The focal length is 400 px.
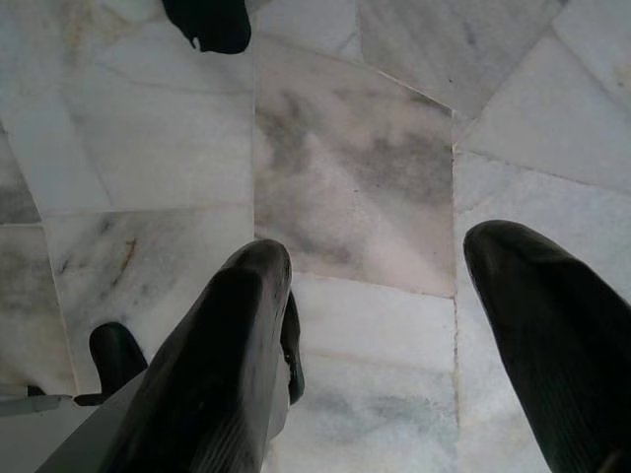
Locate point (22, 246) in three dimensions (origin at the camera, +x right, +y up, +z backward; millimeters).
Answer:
(-493, -26, -660)

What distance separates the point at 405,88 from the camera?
2.124 feet

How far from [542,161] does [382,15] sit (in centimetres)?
35.5

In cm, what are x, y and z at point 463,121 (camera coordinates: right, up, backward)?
(23.9, 17.8, -64.4)

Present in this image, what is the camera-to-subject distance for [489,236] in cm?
9.2

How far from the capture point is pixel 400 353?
0.63 metres

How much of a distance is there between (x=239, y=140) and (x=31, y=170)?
0.36 meters

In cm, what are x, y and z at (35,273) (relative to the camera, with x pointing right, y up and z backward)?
(-47.0, -7.1, -65.7)

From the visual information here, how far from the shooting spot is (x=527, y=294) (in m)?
0.07

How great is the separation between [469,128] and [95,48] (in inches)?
25.11

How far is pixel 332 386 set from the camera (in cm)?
63.3

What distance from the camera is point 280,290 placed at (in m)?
0.09

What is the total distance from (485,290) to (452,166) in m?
0.59

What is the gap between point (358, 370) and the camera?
633 mm

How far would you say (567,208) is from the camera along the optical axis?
0.64 m

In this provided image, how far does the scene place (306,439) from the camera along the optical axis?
2.078 feet

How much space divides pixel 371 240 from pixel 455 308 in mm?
172

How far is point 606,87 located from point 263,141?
567 millimetres
